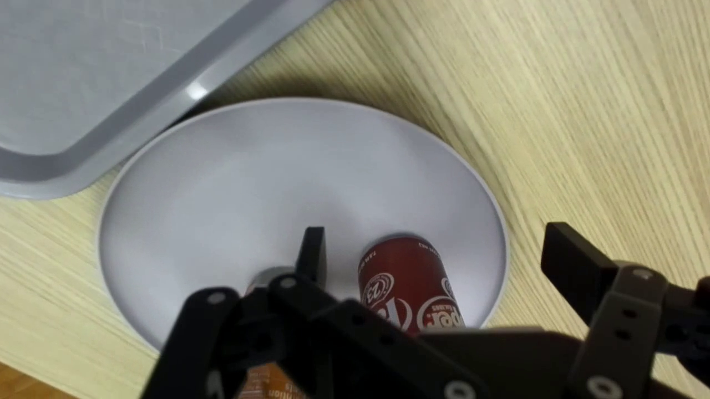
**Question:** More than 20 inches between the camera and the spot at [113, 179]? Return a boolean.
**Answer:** false

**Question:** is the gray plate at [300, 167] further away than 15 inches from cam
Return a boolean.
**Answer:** false

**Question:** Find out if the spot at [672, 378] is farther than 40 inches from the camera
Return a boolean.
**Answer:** false

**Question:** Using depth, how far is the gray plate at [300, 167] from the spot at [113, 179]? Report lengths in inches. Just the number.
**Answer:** 4.3

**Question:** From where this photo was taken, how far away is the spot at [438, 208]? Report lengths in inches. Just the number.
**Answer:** 10.0

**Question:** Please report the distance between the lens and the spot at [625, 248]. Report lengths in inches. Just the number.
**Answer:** 11.3

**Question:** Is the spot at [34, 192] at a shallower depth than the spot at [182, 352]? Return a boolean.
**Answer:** false

